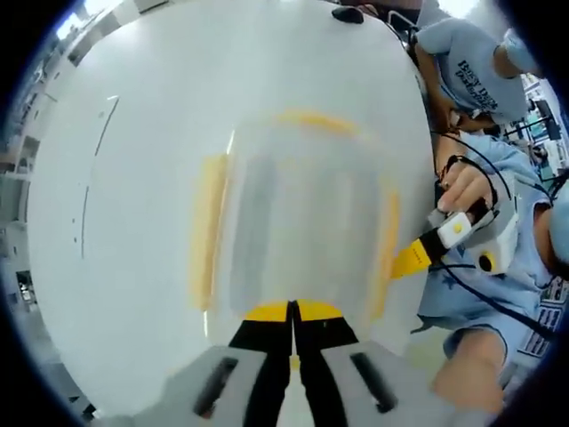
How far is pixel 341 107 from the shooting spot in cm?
21.7

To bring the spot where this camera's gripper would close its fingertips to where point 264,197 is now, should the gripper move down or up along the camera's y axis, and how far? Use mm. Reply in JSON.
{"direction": "up", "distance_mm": 66}

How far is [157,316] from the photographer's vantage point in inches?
6.77

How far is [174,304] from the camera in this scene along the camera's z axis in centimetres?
17.7

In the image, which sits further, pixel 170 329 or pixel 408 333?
pixel 408 333

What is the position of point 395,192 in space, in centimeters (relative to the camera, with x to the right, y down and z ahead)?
(13.9, -2.7, 21.7)

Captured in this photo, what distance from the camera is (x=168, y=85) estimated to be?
192mm

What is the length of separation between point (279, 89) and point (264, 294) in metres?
0.25

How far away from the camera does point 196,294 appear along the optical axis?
0.18 metres

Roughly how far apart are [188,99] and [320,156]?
0.20m

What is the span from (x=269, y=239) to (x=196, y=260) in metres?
0.09

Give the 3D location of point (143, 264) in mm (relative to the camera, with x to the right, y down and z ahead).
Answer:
(-183, 65, 176)

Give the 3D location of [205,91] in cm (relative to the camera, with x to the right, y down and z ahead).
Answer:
(-11.4, -16.6, 19.8)

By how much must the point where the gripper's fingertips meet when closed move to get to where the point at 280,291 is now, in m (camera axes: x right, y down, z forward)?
(-0.007, 0.035, 0.069)

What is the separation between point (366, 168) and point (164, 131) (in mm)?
265

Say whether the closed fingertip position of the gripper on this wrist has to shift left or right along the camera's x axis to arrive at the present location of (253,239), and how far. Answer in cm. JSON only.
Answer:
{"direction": "left", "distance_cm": 3.5}

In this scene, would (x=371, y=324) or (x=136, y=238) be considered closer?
(x=136, y=238)

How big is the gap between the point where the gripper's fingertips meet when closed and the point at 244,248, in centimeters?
8.2

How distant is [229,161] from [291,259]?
0.13 meters

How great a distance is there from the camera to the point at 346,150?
0.697 ft

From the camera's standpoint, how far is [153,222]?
18.1cm

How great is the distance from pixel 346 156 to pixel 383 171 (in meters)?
0.06

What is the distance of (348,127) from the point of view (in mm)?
216

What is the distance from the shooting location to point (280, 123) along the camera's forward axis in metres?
0.21

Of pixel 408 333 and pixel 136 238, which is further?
pixel 408 333
